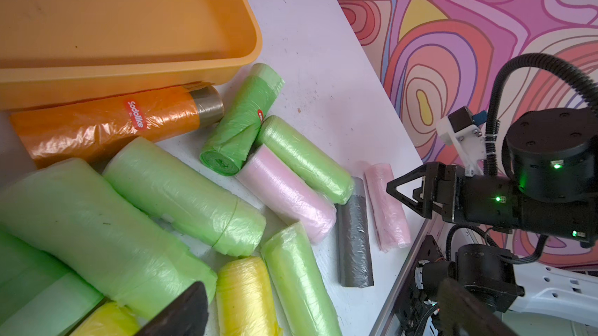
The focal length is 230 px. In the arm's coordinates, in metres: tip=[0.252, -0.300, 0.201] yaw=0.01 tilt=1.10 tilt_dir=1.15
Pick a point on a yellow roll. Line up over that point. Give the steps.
Yellow roll: at (250, 331)
Where the gripper would land: (196, 294)
Offset right in the image ~ 0.039 m
Offset up in the image ~ -0.026 m
Image right, in the arm's axes = (cos(yaw), sin(yaw)) = (cos(0.01), sin(0.01)) = (1.000, 0.010)
Image up, in the arm's axes = (-sin(yaw), cos(yaw)) = (-0.010, 1.000)
Move = offset right * image right + offset up * image up = 0.039 * (1.000, 0.010) + (-0.026) * (-0.010, 1.000) = (0.039, -0.026) m
Goal = tip + move = (0.252, -0.300) + (0.039, -0.026) = (0.291, -0.326) m
Length of the move = sqrt(0.039**2 + (-0.026)**2) = 0.047 m
Lined up already (within 0.02 m)? 0.047 >= 0.02, so no
